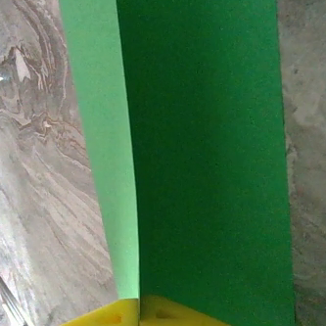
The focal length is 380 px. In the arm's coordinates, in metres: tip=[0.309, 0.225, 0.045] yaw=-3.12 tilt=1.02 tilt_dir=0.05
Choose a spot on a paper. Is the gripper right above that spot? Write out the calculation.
Paper: pixel (202, 132)
Going straight down, the gripper lands at: (195, 287)
Offset right in the image ≈ -0.005 m
Offset up in the image ≈ 0.041 m
Image right, in the arm's axes = (cos(yaw), sin(yaw)) = (cos(-3.12), sin(-3.12)) = (-1.000, -0.022)
Image up, in the arm's axes = (-sin(yaw), cos(yaw)) = (0.022, -1.000)
Move = offset right * image right + offset up * image up = -0.005 * (-1.000, -0.022) + 0.041 * (0.022, -1.000) = (0.006, -0.041) m
Target = tip + move = (0.309, 0.225) + (0.006, -0.041) = (0.315, 0.184) m
Length of the move = sqrt(0.006^2 + (-0.041)^2) = 0.041 m
Lined up (within 0.02 m)? 0.041 >= 0.02, so no
